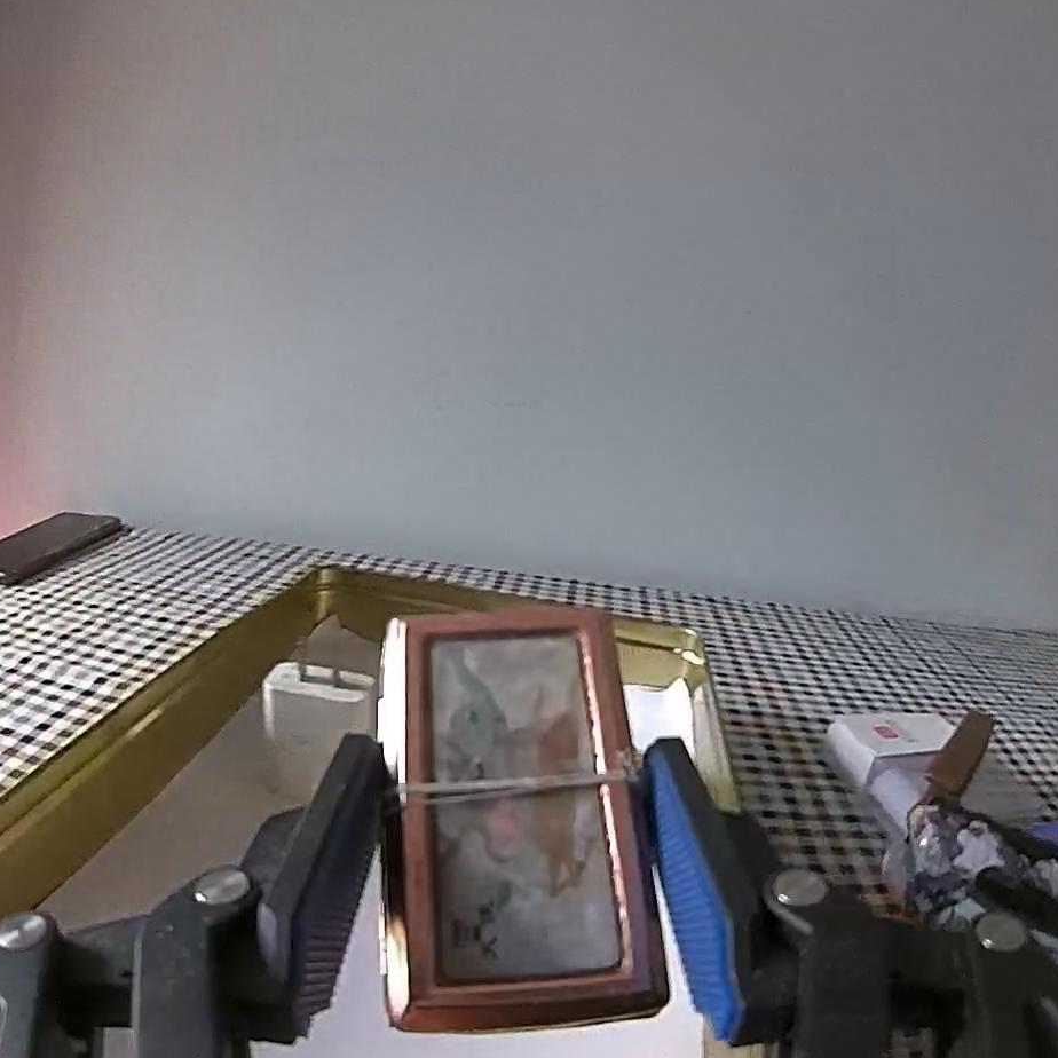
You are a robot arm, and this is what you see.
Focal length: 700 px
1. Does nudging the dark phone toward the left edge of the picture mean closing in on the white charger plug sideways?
no
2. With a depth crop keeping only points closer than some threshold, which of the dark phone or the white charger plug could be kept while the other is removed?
the white charger plug
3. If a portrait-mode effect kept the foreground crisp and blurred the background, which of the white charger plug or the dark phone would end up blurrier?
the dark phone
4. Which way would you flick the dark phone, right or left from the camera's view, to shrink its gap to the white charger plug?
right
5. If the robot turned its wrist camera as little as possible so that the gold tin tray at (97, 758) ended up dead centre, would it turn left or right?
left
